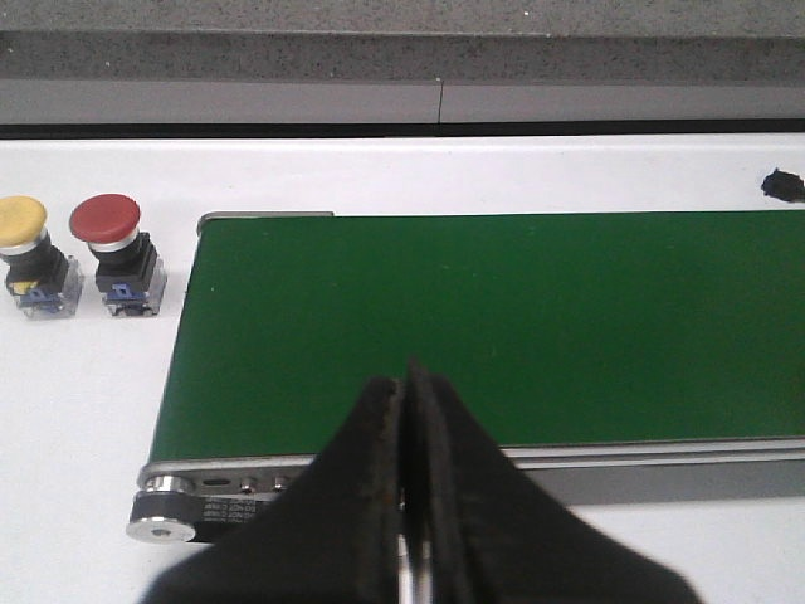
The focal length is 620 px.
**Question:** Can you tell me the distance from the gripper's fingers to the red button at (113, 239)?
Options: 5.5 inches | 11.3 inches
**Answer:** 11.3 inches

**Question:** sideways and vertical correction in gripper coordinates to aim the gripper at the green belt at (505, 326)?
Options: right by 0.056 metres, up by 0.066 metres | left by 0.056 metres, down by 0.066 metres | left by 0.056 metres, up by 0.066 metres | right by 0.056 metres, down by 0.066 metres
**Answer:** right by 0.056 metres, down by 0.066 metres

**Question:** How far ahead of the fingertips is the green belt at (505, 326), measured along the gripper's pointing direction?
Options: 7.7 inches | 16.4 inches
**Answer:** 7.7 inches

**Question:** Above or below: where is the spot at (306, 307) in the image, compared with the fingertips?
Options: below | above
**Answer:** above

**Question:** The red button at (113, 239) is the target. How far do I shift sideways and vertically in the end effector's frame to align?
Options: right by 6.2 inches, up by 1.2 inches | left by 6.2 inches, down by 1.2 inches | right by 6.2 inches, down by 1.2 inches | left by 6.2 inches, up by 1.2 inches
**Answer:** left by 6.2 inches, down by 1.2 inches

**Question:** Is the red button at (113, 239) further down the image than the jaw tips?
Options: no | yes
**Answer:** no

